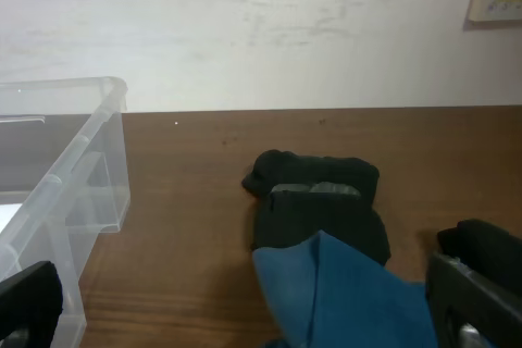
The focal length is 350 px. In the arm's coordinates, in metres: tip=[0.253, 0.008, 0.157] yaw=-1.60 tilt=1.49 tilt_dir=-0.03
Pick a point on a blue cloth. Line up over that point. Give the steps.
Blue cloth: pixel (343, 303)
Spot straight below the gripper: below the picture
Error right in the picture ~ 0.062 m
Error up in the picture ~ 0.066 m
Picture right, in the arm's axes = (cos(yaw), sin(yaw)) = (cos(-1.60), sin(-1.60)) = (-0.029, -1.000)
Picture up, in the arm's axes = (-sin(yaw), cos(yaw)) = (1.000, -0.029)
Move = error right * picture right + error up * picture up = 0.062 * (-0.029, -1.000) + 0.066 * (1.000, -0.029) = (0.064, -0.064) m
Goal = tip + move = (0.253, 0.008) + (0.064, -0.064) = (0.317, -0.056) m
Distance to move = sqrt(0.064**2 + (-0.064)**2) = 0.091 m
Lined up before the move (within 0.02 m)? 0.091 >= 0.02, so no
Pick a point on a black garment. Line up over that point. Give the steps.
Black garment: pixel (282, 168)
Spot straight below the gripper: below the picture
Error right in the picture ~ 0.056 m
Error up in the picture ~ 0.278 m
Picture right, in the arm's axes = (cos(yaw), sin(yaw)) = (cos(-1.60), sin(-1.60)) = (-0.029, -1.000)
Picture up, in the arm's axes = (-sin(yaw), cos(yaw)) = (1.000, -0.029)
Move = error right * picture right + error up * picture up = 0.056 * (-0.029, -1.000) + 0.278 * (1.000, -0.029) = (0.276, -0.064) m
Goal = tip + move = (0.253, 0.008) + (0.276, -0.064) = (0.529, -0.056) m
Distance to move = sqrt(0.276**2 + (-0.064)**2) = 0.283 m
Lined up before the move (within 0.02 m)? 0.283 >= 0.02, so no
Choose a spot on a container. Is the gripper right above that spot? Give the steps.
Container: pixel (7, 178)
Spot straight below the gripper: below the picture
Error right in the picture ~ -0.282 m
Error up in the picture ~ 0.295 m
Picture right, in the arm's axes = (cos(yaw), sin(yaw)) = (cos(-1.60), sin(-1.60)) = (-0.029, -1.000)
Picture up, in the arm's axes = (-sin(yaw), cos(yaw)) = (1.000, -0.029)
Move = error right * picture right + error up * picture up = -0.282 * (-0.029, -1.000) + 0.295 * (1.000, -0.029) = (0.303, 0.273) m
Goal = tip + move = (0.253, 0.008) + (0.303, 0.273) = (0.556, 0.281) m
Distance to move = sqrt(0.303**2 + 0.273**2) = 0.408 m
Lined up (within 0.02 m)? 0.408 >= 0.02, so no
